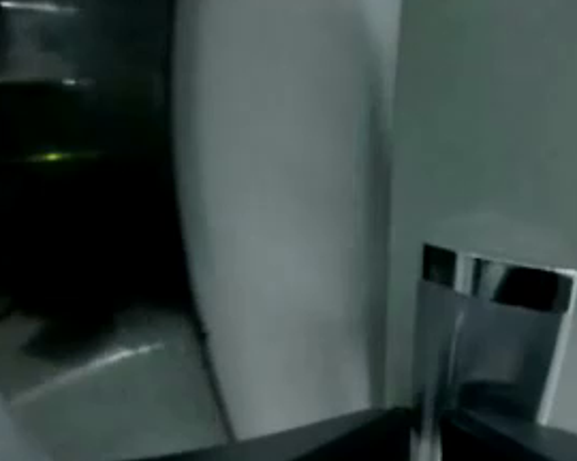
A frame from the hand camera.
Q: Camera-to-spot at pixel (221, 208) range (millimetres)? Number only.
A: 117
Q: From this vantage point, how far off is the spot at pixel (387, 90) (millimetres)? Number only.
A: 135
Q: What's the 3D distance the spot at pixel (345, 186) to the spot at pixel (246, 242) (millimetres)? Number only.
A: 47
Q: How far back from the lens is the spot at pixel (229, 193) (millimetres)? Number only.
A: 118
